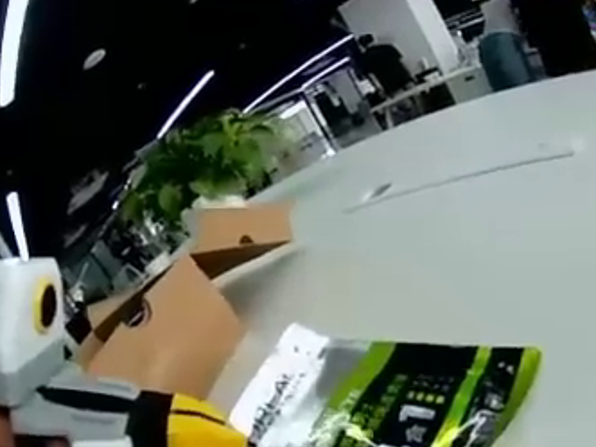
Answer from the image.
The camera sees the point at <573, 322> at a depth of 5.0 in.
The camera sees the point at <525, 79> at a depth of 86.3 in.
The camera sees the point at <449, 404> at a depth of 4.7 in.
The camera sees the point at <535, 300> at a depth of 6.0 in.
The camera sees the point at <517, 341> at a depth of 5.4 in.
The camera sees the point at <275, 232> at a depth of 16.9 in.
